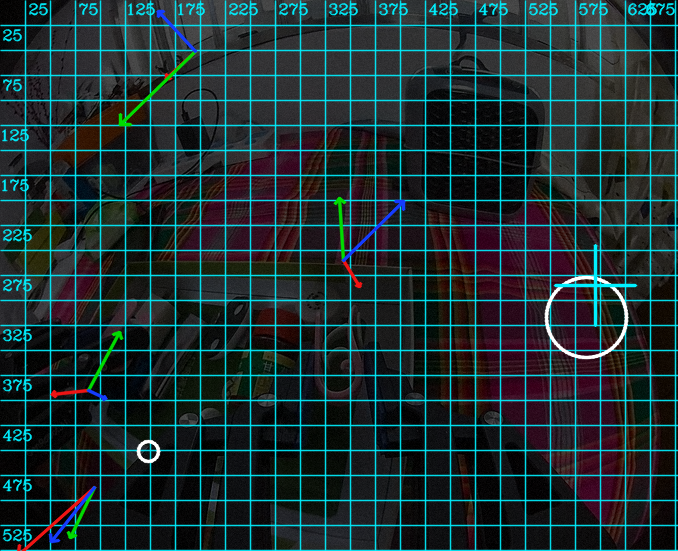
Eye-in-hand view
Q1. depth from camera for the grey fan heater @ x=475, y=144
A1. approx. 155 mm

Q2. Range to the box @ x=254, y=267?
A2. approx. 155 mm

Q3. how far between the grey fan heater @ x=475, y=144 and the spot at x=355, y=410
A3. approx. 197 mm

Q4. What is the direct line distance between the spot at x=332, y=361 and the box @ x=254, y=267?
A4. approx. 74 mm

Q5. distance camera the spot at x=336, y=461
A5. approx. 109 mm

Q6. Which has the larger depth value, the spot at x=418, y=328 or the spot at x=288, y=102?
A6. the spot at x=288, y=102

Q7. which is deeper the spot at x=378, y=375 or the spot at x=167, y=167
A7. the spot at x=167, y=167

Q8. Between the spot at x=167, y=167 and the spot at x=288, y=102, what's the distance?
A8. approx. 255 mm

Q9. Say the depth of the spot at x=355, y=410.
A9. approx. 125 mm

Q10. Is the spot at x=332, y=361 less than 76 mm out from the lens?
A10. no

